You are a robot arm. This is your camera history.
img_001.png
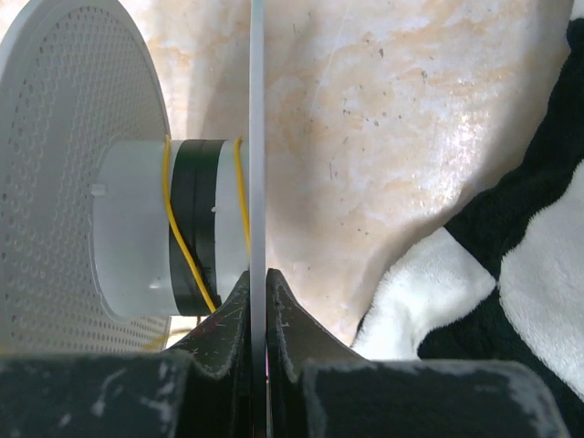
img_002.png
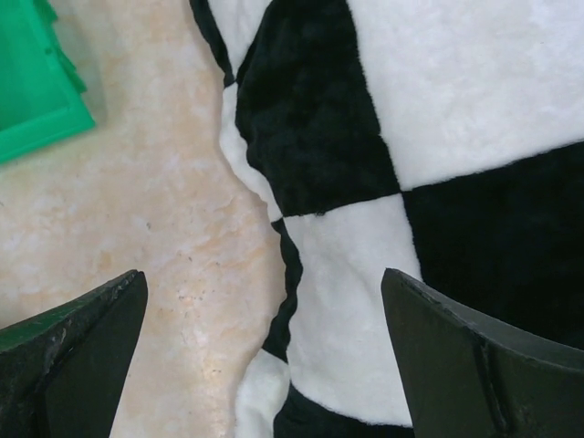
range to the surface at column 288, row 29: 264 mm
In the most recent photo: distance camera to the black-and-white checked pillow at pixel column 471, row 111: 237 mm
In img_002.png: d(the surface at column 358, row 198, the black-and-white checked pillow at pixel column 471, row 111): 84 mm
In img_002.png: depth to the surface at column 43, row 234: 399 mm
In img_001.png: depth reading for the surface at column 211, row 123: 280 mm
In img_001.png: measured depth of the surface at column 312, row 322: 93 mm
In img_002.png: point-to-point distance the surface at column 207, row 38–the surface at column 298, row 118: 185 mm
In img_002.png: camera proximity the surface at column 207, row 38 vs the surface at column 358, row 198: the surface at column 358, row 198
